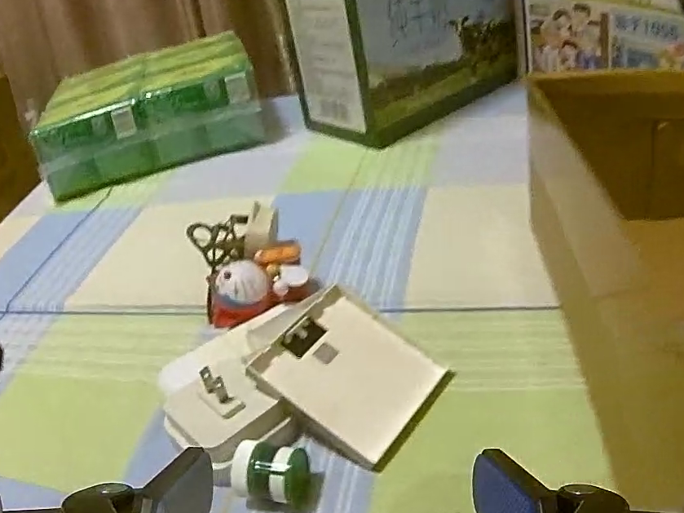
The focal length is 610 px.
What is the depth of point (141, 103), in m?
0.616
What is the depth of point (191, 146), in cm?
66.1
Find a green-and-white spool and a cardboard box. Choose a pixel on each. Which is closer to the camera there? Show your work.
Green-and-white spool: pixel (263, 472), depth ≈ 29.2 cm
Cardboard box: pixel (404, 24), depth ≈ 57.5 cm
Comparison: 29.2 < 57.5
Closer: green-and-white spool
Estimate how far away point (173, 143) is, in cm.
65.3
